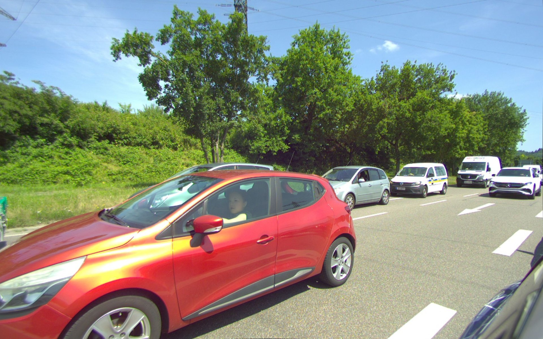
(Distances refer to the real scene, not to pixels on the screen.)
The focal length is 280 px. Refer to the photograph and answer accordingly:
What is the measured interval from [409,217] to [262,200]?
581 cm

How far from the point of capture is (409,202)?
12.1m

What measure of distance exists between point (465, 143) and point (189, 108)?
3224 centimetres

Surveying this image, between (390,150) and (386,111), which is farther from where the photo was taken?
(390,150)

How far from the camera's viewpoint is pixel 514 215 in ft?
29.1

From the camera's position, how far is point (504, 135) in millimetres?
51335

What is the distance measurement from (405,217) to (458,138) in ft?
92.5

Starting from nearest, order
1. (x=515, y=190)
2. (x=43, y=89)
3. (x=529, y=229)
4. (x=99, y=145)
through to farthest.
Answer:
1. (x=529, y=229)
2. (x=515, y=190)
3. (x=43, y=89)
4. (x=99, y=145)

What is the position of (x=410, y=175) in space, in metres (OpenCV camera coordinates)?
(7.60, 0.47, 14.99)

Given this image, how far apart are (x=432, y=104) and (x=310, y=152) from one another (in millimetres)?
11113

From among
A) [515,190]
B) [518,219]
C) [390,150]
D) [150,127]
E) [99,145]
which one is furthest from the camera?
[390,150]

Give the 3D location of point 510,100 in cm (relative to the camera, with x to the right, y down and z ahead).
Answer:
(3835, -993, 4435)

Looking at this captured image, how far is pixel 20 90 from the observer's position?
15.1m

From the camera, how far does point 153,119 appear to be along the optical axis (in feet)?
76.6

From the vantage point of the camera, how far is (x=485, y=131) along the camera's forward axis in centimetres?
4290

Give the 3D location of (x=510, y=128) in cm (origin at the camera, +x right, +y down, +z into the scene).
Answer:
(3744, -554, 4324)

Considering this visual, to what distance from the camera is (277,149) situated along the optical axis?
29.4 meters

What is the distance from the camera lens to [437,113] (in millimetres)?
21202

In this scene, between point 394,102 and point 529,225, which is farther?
point 394,102

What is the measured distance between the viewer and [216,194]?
4026mm

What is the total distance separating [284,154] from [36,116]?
66.9ft

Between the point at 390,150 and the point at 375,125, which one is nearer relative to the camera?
the point at 375,125

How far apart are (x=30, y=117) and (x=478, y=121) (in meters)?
47.8
